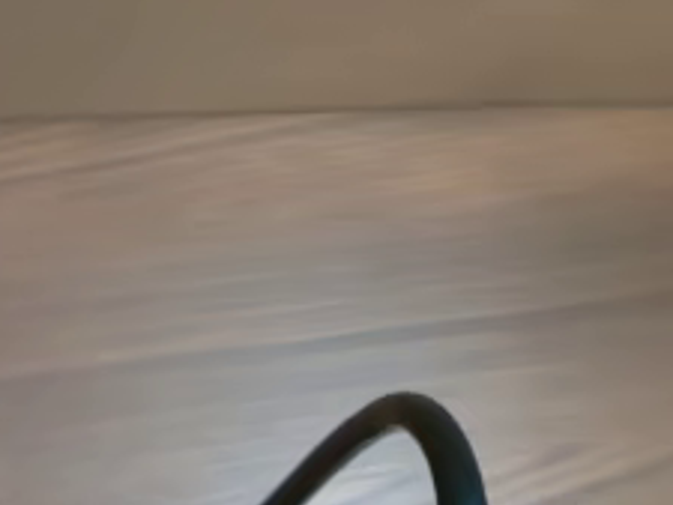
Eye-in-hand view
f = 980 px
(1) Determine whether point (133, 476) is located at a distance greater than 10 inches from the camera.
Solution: Yep
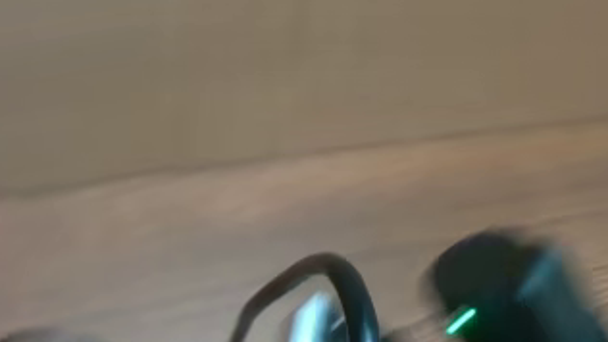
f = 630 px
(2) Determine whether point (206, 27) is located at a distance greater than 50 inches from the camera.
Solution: Nope
